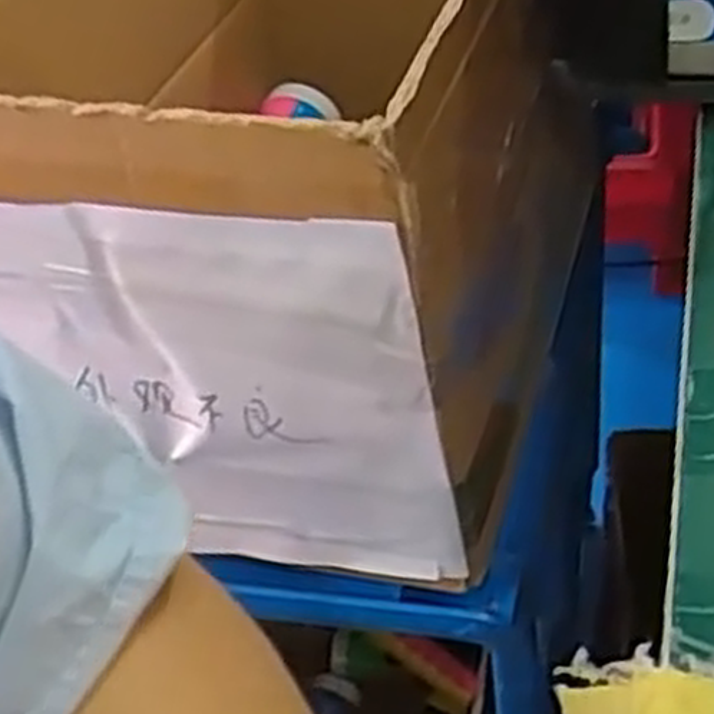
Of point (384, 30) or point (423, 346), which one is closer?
point (423, 346)

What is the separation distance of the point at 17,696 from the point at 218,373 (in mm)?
239

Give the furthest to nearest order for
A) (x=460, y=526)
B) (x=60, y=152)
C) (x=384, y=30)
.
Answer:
(x=384, y=30) > (x=460, y=526) > (x=60, y=152)

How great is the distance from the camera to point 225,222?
0.45 metres

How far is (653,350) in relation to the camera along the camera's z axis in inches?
57.33

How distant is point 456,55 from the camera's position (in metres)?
0.45

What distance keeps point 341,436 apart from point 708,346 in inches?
6.51

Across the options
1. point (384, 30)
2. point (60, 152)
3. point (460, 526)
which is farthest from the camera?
point (384, 30)

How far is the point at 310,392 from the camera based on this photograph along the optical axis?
1.603ft

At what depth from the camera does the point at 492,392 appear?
52.7cm

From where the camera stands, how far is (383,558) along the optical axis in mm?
562

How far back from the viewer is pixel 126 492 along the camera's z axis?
0.30 meters

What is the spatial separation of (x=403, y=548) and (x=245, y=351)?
0.13 metres

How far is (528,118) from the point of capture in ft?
1.80

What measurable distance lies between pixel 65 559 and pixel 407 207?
0.19 m

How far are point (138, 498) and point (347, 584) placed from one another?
29.3 centimetres

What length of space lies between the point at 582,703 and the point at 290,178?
203 millimetres

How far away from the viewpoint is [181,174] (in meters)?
0.44

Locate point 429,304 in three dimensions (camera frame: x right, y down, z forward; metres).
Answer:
(0.028, -0.021, 0.449)

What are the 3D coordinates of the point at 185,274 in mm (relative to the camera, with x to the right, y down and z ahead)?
(-67, -34, 470)

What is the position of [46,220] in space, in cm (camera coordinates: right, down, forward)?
(-12.1, -5.6, 47.7)

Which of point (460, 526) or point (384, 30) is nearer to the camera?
point (460, 526)
